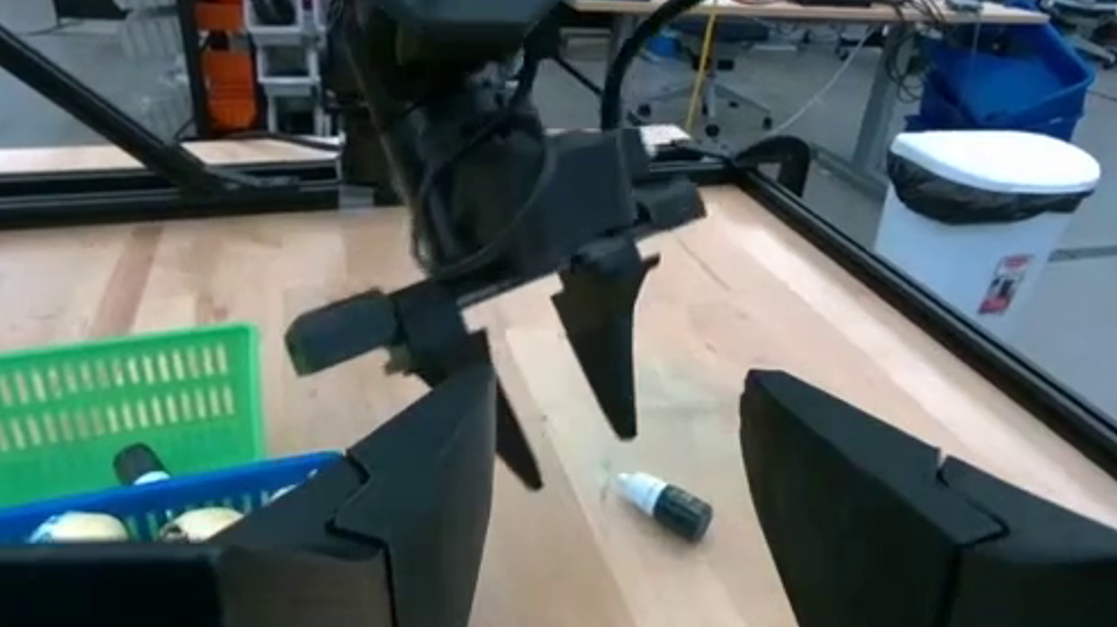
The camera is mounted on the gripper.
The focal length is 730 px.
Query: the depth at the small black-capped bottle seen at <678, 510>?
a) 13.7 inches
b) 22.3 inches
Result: a
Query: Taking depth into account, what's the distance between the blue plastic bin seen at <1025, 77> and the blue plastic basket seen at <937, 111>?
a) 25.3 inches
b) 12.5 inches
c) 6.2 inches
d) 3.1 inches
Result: b
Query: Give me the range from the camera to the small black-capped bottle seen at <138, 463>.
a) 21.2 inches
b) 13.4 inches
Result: b
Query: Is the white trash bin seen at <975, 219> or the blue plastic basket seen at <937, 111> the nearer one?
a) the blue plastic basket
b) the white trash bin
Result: b
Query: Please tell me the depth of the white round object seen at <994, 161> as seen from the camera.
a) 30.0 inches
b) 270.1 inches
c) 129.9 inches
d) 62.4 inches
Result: d
